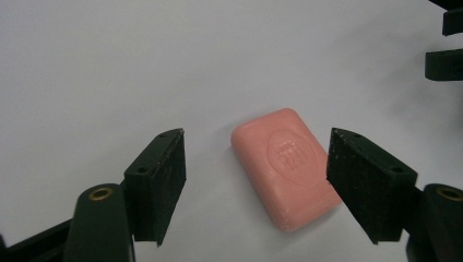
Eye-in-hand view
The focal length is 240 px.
For a two-finger grasp, how wide is the soap at pixel (286, 166) in metres? Reply in plain English.
In reality, the soap at pixel (286, 166) is 0.054 meters wide.

